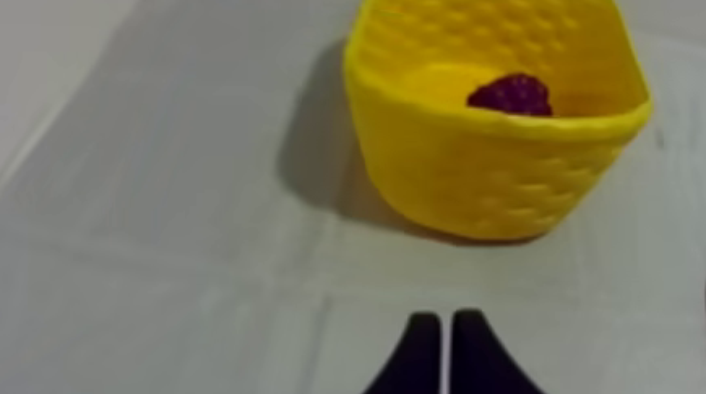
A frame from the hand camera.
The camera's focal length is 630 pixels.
Operator: Which is closer: the surface at (104, 34), the desk near (129, 269)? Answer in a sentence.
Robot: The desk near (129, 269) is the nearer one.
Operator: Which one's nearer, the yellow basket near (494, 172) or the surface at (78, 109)? Answer in a sentence.
Robot: The yellow basket near (494, 172) is the nearer one.
Operator: Guess how far the surface at (625, 235) is from the lens. Tell me briefly.
Robot: About 16.7 inches from the camera.
Operator: I need to know: is the surface at (349, 291) nearer the camera than the surface at (270, 26) is? Write 1 for yes and 0 for no.
Robot: 1
Operator: Find the depth of the surface at (31, 347). Answer in a sentence.
Robot: Its depth is about 13.6 inches.
